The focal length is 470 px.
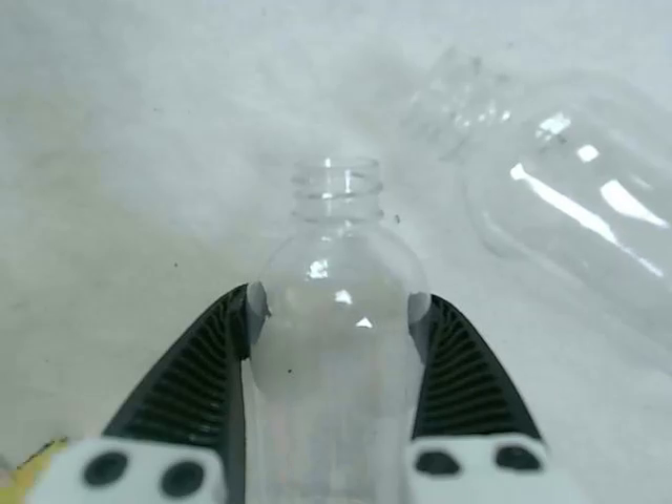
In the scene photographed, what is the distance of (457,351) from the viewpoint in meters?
0.108

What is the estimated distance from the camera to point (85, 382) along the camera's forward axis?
15.0cm

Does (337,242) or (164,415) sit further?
(337,242)

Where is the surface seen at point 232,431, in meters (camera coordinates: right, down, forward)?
(-0.021, 0.034, 0.089)

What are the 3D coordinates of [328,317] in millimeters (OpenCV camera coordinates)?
(-4, 16, 117)

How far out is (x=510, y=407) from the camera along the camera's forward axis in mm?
90

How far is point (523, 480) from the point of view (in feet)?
0.238

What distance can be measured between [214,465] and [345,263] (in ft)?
0.187

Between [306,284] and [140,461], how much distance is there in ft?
0.181

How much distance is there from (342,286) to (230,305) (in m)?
0.029

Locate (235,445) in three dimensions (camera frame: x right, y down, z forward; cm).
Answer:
(-2.0, 3.6, 8.8)

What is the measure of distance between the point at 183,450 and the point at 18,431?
11.8 centimetres

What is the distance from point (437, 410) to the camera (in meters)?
0.092

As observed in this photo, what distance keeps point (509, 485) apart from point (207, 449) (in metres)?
0.050

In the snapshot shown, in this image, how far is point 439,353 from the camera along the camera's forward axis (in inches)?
4.26

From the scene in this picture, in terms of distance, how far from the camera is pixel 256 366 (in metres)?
0.122

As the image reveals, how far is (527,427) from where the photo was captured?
85 mm

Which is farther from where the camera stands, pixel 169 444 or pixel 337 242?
pixel 337 242

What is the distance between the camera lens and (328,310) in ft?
0.382

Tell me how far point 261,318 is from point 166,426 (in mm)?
39
